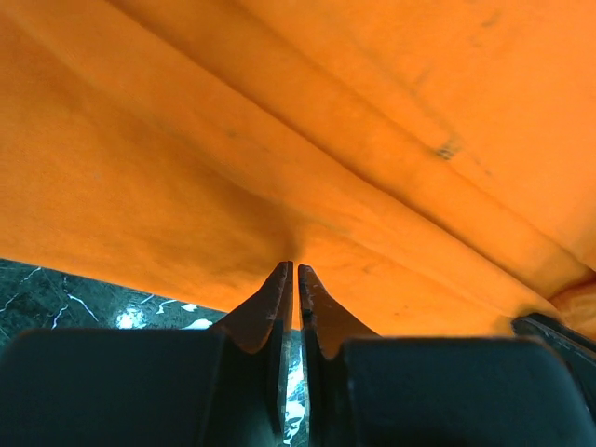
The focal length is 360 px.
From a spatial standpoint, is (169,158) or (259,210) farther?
(259,210)

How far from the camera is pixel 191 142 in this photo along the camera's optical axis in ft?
0.37

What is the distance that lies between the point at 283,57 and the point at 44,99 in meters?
0.07

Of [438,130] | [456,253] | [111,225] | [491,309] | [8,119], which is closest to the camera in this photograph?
[8,119]

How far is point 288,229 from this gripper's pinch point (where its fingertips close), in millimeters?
19

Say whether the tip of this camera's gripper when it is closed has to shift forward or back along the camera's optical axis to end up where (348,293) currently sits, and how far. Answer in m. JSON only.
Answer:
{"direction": "forward", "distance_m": 0.029}

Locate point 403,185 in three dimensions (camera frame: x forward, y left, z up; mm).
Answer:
(155, -45, 18)

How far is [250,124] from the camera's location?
11.6cm

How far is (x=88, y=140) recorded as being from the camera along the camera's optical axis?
10.4cm

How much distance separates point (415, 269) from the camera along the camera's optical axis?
177 millimetres

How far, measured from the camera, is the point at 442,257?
17.5 centimetres

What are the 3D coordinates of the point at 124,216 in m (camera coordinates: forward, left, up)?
(0.120, 0.058, 0.003)

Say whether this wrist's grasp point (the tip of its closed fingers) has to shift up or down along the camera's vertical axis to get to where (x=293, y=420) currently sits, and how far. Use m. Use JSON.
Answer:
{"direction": "down", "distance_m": 0.107}

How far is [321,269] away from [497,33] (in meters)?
0.11

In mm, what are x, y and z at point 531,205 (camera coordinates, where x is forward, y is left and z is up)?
(187, -121, 11)

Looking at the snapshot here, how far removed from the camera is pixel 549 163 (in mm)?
175

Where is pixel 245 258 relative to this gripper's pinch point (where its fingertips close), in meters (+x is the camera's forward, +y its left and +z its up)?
(-0.005, 0.019, 0.007)

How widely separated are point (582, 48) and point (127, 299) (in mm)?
210

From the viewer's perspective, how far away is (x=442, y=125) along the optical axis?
0.472 feet

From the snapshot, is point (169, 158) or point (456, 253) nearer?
point (169, 158)

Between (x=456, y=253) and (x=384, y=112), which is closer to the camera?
(x=384, y=112)

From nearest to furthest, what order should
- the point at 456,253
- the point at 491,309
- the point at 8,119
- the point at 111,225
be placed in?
the point at 8,119
the point at 111,225
the point at 456,253
the point at 491,309

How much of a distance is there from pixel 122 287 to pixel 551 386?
0.14 m

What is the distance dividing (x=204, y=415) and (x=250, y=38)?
10.3 centimetres

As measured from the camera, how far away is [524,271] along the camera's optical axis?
22.0cm

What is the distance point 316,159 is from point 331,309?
5.8cm

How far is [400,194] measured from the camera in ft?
0.52
